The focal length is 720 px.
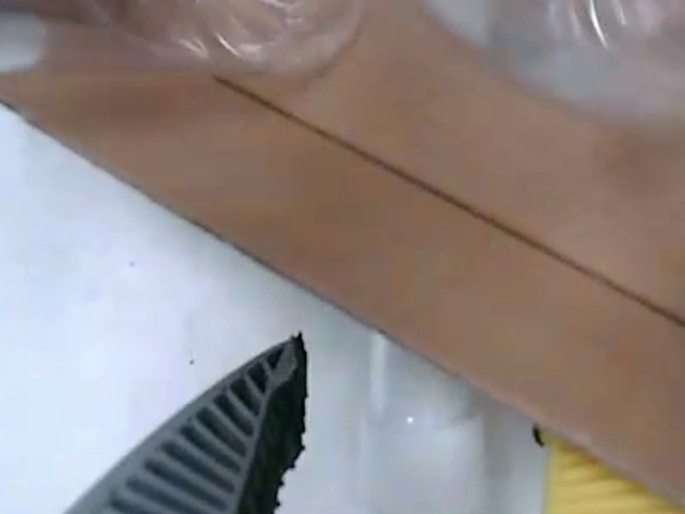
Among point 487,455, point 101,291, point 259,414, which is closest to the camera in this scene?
point 259,414

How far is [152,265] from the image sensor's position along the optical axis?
164mm

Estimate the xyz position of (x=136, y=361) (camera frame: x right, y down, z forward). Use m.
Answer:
(-0.049, 0.025, 0.172)

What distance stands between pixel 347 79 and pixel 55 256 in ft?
0.29

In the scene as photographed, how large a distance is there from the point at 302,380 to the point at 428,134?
0.158 ft

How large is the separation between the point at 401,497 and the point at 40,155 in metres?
0.12

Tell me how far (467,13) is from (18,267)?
0.13 m

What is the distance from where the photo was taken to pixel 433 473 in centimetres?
12.2

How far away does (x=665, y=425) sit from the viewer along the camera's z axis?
0.08m

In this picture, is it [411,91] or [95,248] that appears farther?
[95,248]

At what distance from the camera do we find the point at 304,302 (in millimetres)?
150

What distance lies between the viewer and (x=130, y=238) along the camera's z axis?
166 millimetres

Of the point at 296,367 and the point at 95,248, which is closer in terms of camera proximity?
the point at 296,367

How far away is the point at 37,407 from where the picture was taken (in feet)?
0.62

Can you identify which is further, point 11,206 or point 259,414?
point 11,206

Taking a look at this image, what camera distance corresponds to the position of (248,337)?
0.514 feet

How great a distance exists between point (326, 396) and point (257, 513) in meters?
0.05

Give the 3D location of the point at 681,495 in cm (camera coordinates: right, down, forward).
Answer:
(3.1, 2.2, 6.6)

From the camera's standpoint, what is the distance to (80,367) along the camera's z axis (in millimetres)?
180

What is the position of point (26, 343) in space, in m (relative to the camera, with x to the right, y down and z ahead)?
(-0.080, 0.022, 0.187)

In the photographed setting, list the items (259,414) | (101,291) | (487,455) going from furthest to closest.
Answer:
(101,291) > (487,455) > (259,414)

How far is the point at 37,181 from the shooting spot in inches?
6.88

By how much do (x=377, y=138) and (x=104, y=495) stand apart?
7.4 centimetres
